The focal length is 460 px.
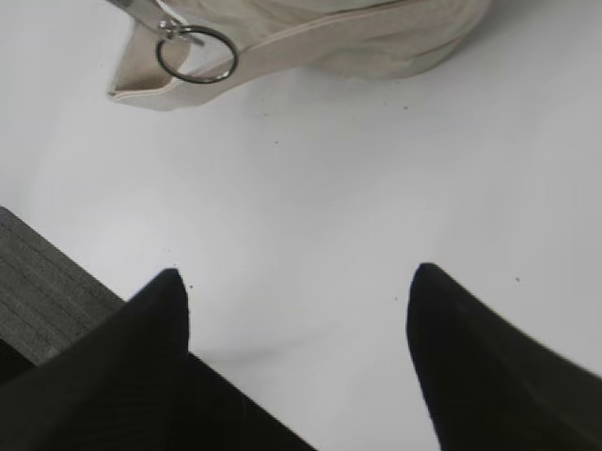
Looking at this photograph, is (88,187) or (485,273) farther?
(88,187)

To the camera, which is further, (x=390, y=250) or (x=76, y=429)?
(x=390, y=250)

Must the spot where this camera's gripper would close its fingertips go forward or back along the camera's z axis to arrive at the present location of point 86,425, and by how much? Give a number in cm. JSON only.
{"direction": "back", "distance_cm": 5.4}

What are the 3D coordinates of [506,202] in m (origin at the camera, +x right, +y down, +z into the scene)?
(0.082, -0.002, 0.188)

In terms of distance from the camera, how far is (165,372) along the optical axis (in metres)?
0.103

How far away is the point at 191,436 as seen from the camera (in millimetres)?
261

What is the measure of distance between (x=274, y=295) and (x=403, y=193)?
8.5 cm

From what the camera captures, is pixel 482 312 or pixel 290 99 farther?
pixel 290 99

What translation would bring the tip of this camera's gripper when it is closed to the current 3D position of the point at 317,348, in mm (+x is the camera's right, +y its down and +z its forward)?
(8, 43, 107)

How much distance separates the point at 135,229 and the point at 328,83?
0.148m

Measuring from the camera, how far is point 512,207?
18.7cm

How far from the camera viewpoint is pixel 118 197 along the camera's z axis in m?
0.287

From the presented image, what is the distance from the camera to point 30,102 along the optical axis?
0.326 metres

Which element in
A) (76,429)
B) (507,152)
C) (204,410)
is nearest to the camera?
(76,429)

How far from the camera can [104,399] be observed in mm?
73

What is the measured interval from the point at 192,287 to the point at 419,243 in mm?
131

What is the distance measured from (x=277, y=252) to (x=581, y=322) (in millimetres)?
135

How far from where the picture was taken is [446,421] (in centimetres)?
9.7

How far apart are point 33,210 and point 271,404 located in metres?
0.216

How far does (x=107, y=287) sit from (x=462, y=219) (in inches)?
8.62

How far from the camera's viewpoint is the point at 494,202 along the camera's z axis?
190 mm

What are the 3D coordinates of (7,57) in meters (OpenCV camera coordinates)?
(-0.215, -0.110, 0.338)

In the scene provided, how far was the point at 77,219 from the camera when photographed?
30.4cm

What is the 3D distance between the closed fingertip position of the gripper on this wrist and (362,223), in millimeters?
101

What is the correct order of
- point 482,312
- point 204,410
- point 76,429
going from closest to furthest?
point 76,429, point 482,312, point 204,410

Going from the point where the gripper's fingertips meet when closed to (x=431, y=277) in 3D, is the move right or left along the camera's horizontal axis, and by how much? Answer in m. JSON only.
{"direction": "right", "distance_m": 0.031}

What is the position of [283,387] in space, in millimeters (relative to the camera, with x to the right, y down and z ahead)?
(-10, 92, 237)
